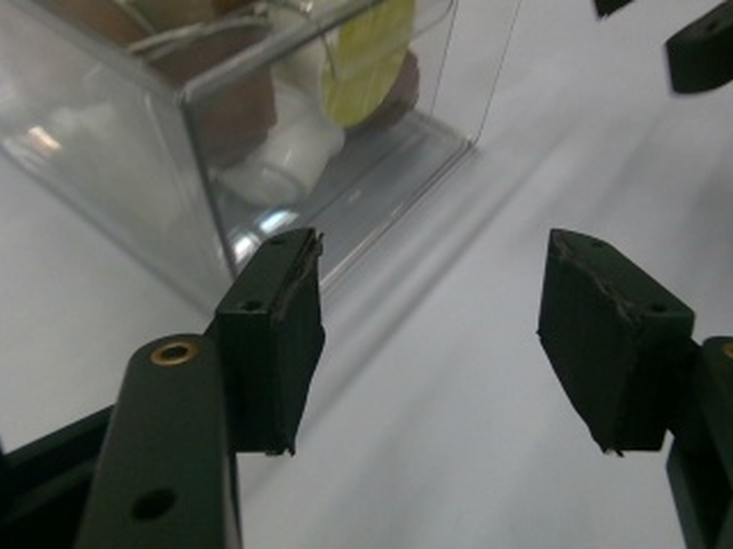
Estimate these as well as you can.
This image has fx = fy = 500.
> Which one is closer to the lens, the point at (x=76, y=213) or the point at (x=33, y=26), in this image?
the point at (x=33, y=26)
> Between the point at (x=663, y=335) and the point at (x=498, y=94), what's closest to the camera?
the point at (x=663, y=335)
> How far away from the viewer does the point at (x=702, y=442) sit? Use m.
~0.067 m
